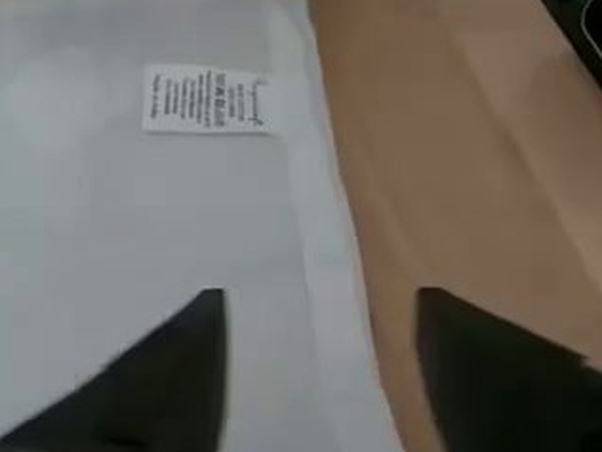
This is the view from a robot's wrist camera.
> Along the viewing direction, how far away is the small printed label?
0.213 m, roughly.
> From the image, estimate how long the small printed label really is.
Roughly 0.043 m.
